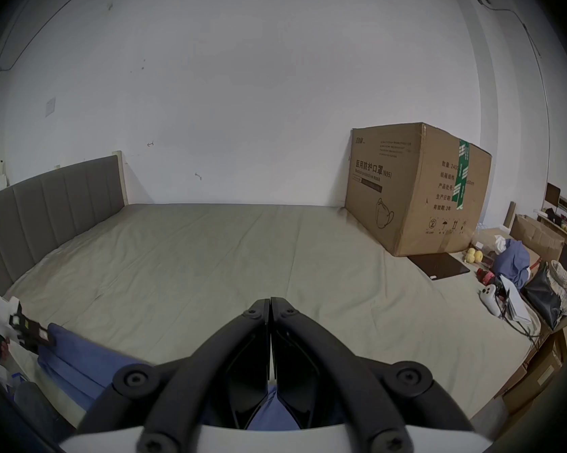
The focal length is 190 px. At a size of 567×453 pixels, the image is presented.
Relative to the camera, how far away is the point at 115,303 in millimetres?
341

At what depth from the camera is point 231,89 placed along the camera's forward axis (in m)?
0.869

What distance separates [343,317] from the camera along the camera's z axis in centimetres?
40.2

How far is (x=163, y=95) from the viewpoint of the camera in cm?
82.9

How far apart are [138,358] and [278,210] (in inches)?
35.55

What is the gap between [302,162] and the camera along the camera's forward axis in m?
1.076

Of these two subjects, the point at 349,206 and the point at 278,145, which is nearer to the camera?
the point at 278,145

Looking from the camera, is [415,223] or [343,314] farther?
[415,223]

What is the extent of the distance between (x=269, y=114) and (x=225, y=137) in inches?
11.28

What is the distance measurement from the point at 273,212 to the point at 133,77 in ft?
4.305

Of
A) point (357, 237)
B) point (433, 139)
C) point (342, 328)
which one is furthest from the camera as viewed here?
point (357, 237)

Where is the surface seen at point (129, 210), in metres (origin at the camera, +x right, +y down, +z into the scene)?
(-0.951, -0.088, 0.939)

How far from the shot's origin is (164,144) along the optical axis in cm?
95.6

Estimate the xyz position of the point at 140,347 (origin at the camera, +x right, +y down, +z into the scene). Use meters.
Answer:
(-0.282, 0.250, 0.264)

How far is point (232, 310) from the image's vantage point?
0.404 m

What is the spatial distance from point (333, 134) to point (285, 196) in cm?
47.3

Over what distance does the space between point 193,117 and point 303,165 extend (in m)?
0.717

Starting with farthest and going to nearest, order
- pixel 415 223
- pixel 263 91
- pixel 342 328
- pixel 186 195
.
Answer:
pixel 186 195 > pixel 263 91 > pixel 415 223 > pixel 342 328

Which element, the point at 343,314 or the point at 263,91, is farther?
the point at 263,91

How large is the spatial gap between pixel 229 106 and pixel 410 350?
1.259m

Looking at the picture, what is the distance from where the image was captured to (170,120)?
90.1cm

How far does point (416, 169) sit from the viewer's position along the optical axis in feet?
1.727

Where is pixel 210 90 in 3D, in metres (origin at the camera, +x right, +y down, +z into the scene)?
(-0.407, -0.773, 0.858)
